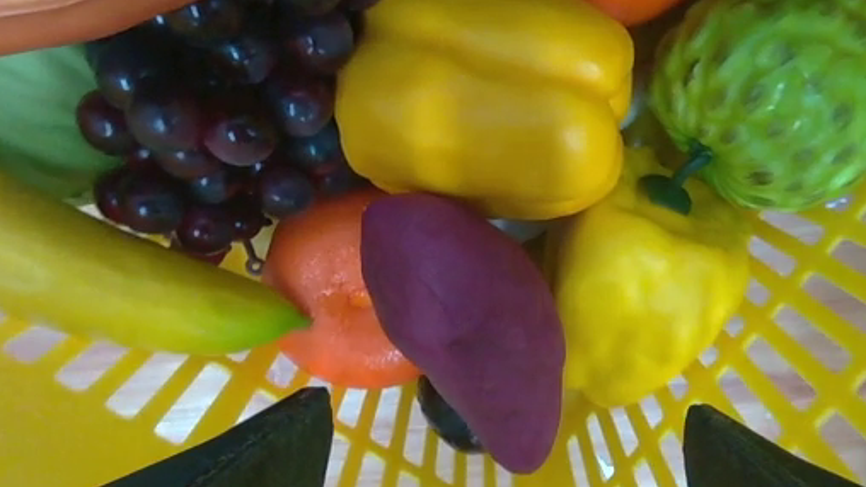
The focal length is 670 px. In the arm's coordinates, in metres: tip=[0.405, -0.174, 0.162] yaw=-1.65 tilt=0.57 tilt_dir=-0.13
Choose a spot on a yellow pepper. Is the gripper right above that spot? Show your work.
Yellow pepper: at (490, 91)
Going straight down, the gripper lands at: (503, 354)
Offset right in the image ≈ -0.004 m
Offset up in the image ≈ 0.069 m
Image right, in the arm's axes = (cos(yaw), sin(yaw)) = (cos(-1.65), sin(-1.65)) = (-0.079, -0.997)
Image up, in the arm's axes = (-sin(yaw), cos(yaw)) = (0.997, -0.079)
Move = offset right × image right + offset up × image up = -0.004 × (-0.079, -0.997) + 0.069 × (0.997, -0.079) = (0.069, -0.001) m
New position = tip + move = (0.405, -0.174) + (0.069, -0.001) = (0.474, -0.175) m
Length of the move = √(0.069² + (-0.001)²) = 0.069 m
Lined up (within 0.02 m)? 0.069 ≥ 0.02, so no
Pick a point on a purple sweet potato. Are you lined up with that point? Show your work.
Purple sweet potato: at (467, 322)
Going straight down, the gripper lands at: (503, 354)
Offset right in the image ≈ -0.009 m
Offset up in the image ≈ 0.009 m
Image right, in the arm's axes = (cos(yaw), sin(yaw)) = (cos(-1.65), sin(-1.65)) = (-0.079, -0.997)
Image up, in the arm's axes = (-sin(yaw), cos(yaw)) = (0.997, -0.079)
Move = offset right × image right + offset up × image up = -0.009 × (-0.079, -0.997) + 0.009 × (0.997, -0.079) = (0.010, 0.008) m
New position = tip + move = (0.405, -0.174) + (0.010, 0.008) = (0.415, -0.166) m
Length of the move = √(0.010² + 0.008²) = 0.013 m
Lined up (within 0.02 m)? 0.013 < 0.02, so yes
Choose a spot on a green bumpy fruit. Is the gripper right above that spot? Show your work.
Green bumpy fruit: at (783, 82)
Going straight down, the gripper lands at: (503, 354)
Offset right in the image ≈ 0.079 m
Offset up in the image ≈ 0.075 m
Image right, in the arm's axes = (cos(yaw), sin(yaw)) = (cos(-1.65), sin(-1.65)) = (-0.079, -0.997)
Image up, in the arm's axes = (-sin(yaw), cos(yaw)) = (0.997, -0.079)
Move = offset right × image right + offset up × image up = 0.079 × (-0.079, -0.997) + 0.075 × (0.997, -0.079) = (0.069, -0.085) m
New position = tip + move = (0.405, -0.174) + (0.069, -0.085) = (0.474, -0.259) m
Length of the move = √(0.069² + (-0.085)²) = 0.109 m
Lined up (within 0.02 m)? 0.109 ≥ 0.02, so no
